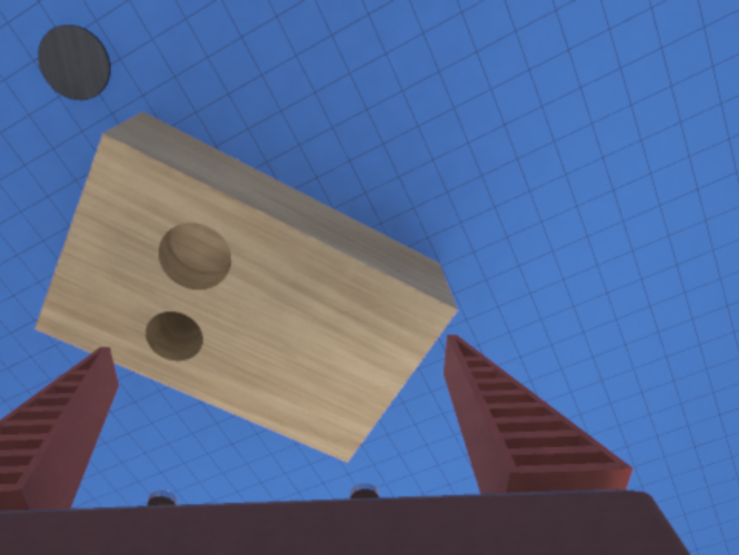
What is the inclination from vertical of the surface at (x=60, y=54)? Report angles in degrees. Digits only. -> 90
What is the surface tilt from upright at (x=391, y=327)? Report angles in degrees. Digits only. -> 90
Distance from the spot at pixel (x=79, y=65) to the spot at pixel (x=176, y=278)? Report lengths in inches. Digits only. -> 3
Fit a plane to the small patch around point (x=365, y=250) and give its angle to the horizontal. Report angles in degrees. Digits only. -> 90
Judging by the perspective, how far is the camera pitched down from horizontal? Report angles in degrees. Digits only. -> 64
